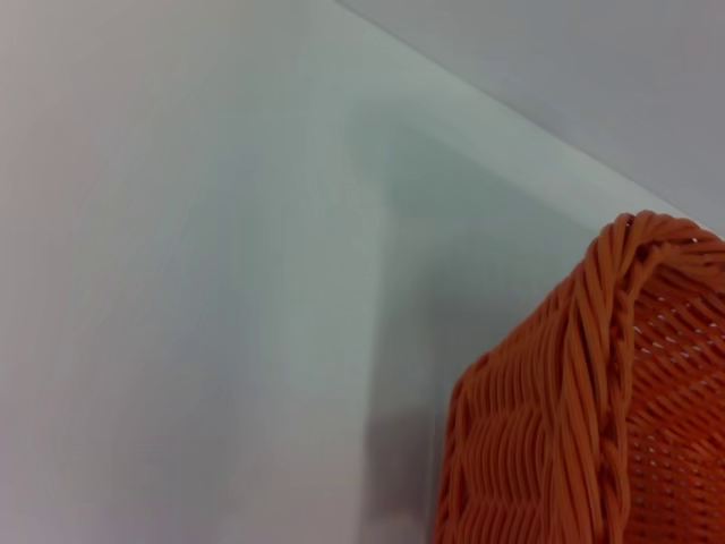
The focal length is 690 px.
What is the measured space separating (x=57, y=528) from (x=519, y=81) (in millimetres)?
312

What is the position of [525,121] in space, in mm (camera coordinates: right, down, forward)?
(98, -88, 399)

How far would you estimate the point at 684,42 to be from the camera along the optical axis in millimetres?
348

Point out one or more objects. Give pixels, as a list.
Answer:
- basket (589,419)

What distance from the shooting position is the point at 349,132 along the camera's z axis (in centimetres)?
30.8

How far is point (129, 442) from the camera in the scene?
0.205 meters

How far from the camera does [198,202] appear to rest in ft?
0.816

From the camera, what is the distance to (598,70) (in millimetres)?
370

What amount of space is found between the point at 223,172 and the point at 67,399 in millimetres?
101

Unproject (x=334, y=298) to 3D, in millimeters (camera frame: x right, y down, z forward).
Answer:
(-8, 9, 267)

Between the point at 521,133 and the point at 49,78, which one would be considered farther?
the point at 521,133

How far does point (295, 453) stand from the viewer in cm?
23.4

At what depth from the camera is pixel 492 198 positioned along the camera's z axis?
1.154ft

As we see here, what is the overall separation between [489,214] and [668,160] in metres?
0.154

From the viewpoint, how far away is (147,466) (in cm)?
20.6

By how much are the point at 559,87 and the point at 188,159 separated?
22.5 cm

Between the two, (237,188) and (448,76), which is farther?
(448,76)
